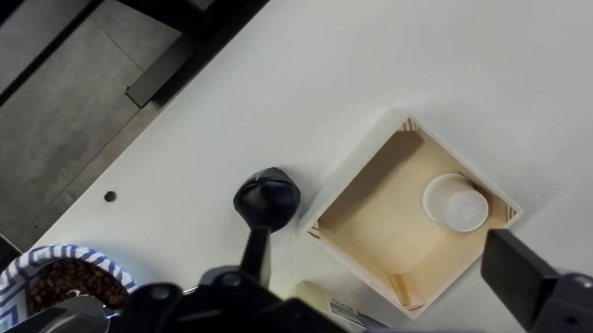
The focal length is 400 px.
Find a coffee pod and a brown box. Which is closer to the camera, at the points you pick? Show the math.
Coffee pod: at (455, 202), depth ≈ 34.1 cm
Brown box: at (384, 217), depth ≈ 39.6 cm
Depths: 34.1 < 39.6
Closer: coffee pod
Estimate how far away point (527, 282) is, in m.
0.129
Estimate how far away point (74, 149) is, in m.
1.331
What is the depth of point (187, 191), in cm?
39.1
